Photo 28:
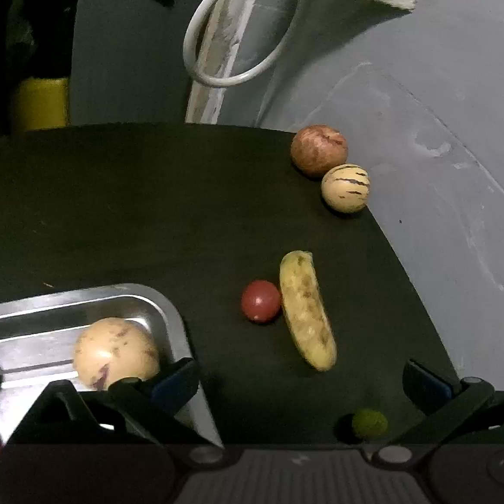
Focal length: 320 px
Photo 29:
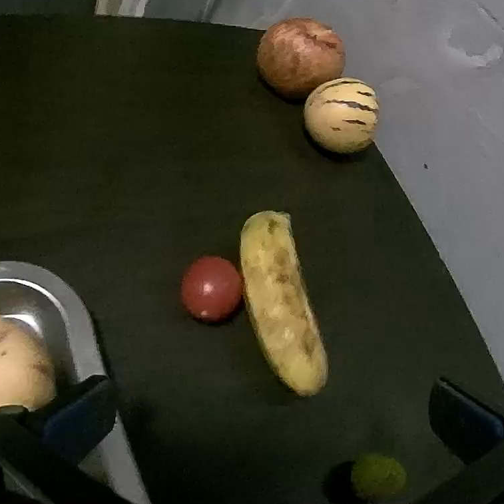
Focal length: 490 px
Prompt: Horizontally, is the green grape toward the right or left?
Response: Right.

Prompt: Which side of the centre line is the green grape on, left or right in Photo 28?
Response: Right.

